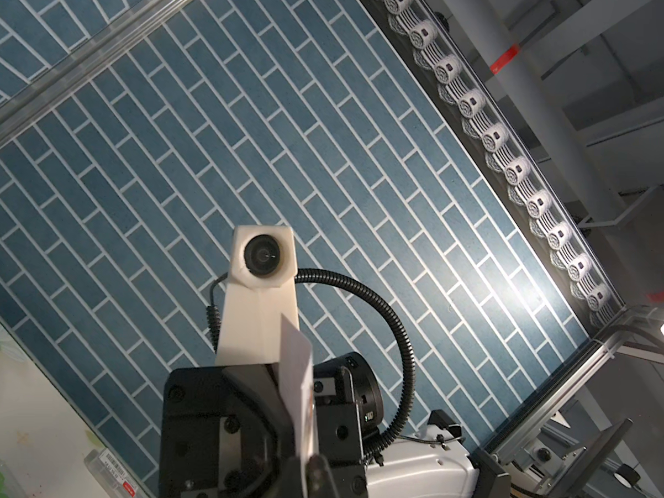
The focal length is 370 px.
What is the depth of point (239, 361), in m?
0.187
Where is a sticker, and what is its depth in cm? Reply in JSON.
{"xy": [113, 465], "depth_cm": 56.1}
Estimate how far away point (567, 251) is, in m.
0.731
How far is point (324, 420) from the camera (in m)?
0.181
